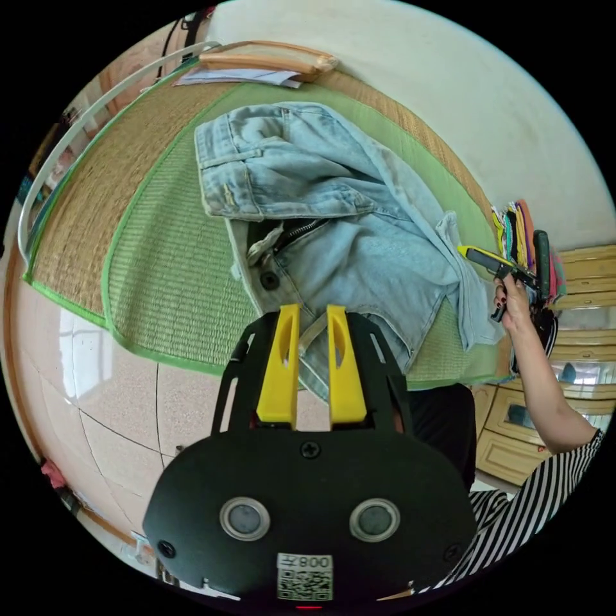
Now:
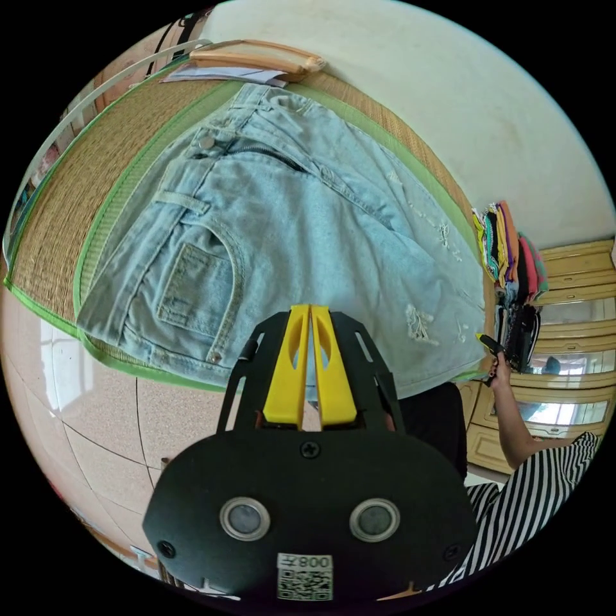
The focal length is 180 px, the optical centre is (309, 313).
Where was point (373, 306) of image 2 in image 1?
[386, 305]
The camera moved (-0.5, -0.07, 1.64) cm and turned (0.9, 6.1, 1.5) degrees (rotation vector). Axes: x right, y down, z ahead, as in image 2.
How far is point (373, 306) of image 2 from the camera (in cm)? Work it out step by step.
In image 1: (386, 305)
Lens distortion: small
Without the rotation = (386, 305) rotated by (-0.9, -6.1, -1.5) degrees = (364, 306)
Parallax in x = 364 - 373 = -9 px, too small to triangulate
Depth by eye ≈ 27.7 cm
